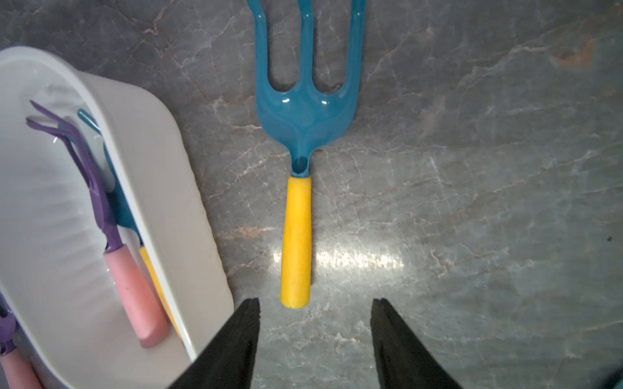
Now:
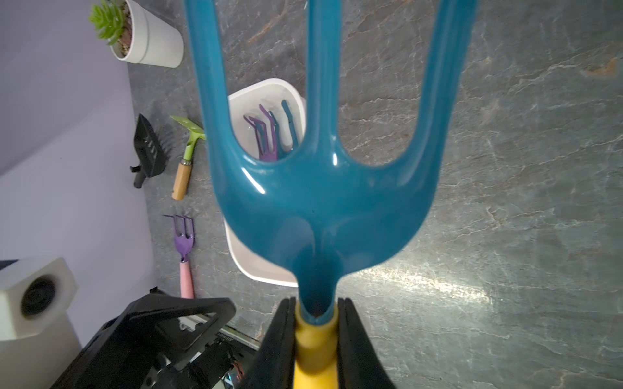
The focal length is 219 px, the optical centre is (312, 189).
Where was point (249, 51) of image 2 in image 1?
out of view
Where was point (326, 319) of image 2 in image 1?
moved
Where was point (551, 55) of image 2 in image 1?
[514, 30]
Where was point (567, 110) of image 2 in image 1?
[529, 116]
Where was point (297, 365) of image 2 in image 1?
moved
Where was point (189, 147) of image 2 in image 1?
out of view
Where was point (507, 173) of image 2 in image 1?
[456, 204]
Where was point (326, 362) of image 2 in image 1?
moved
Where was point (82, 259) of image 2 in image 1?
out of view
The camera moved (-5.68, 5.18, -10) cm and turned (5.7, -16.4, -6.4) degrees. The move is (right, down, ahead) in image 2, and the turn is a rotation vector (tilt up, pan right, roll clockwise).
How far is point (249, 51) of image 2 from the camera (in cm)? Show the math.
Same point in image 1: out of view, so can't triangulate
Depth by eye ~ 34.6 cm
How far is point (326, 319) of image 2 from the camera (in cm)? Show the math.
Same point in image 1: it moved, so can't triangulate
Depth by eye ~ 7.3 cm
